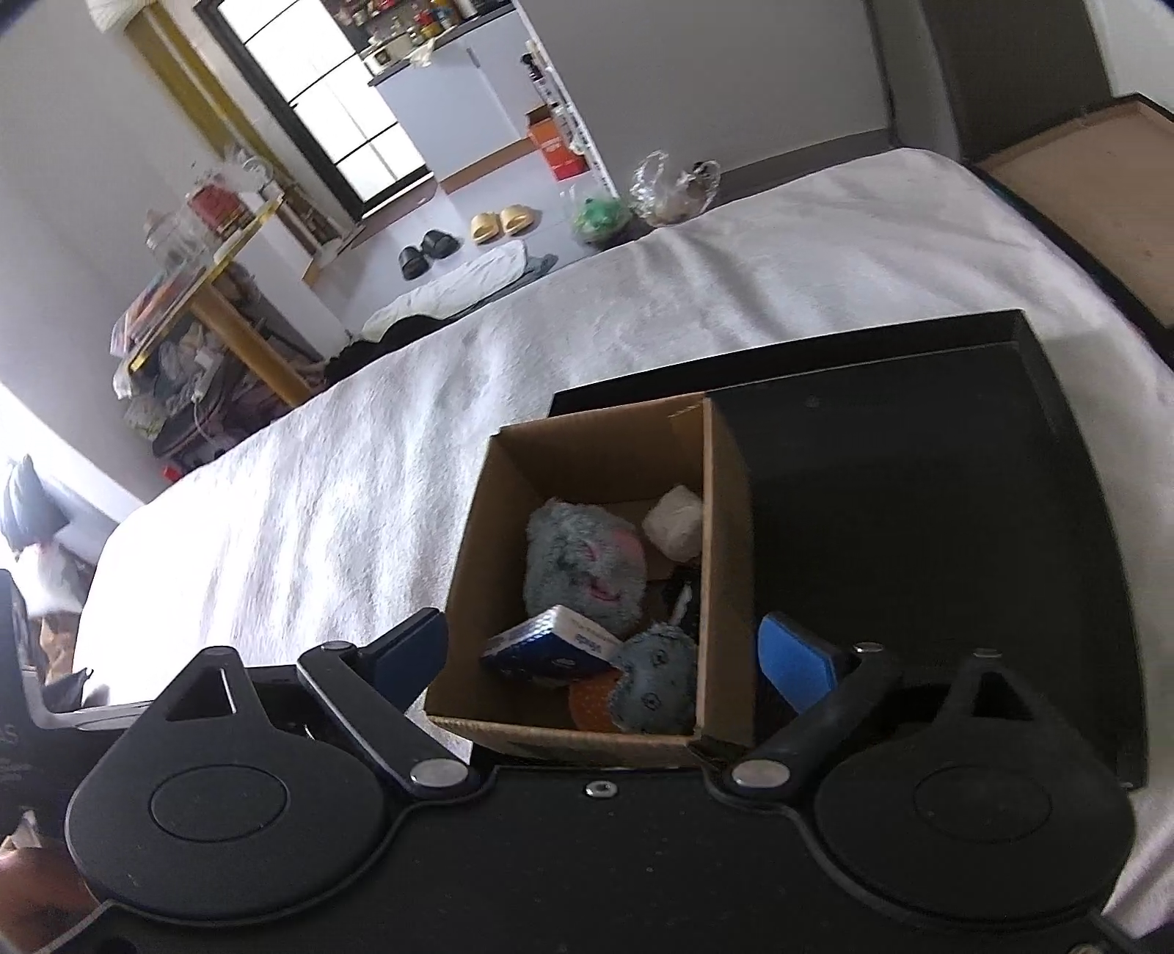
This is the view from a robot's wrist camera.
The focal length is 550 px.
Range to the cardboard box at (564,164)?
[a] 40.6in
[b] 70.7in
b
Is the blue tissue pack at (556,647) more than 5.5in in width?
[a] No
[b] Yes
a
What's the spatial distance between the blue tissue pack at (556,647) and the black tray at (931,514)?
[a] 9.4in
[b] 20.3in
a
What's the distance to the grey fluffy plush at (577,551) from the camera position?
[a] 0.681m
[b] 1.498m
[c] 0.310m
c
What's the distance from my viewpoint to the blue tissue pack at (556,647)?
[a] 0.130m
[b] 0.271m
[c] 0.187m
b
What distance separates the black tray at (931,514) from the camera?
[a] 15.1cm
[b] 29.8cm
b
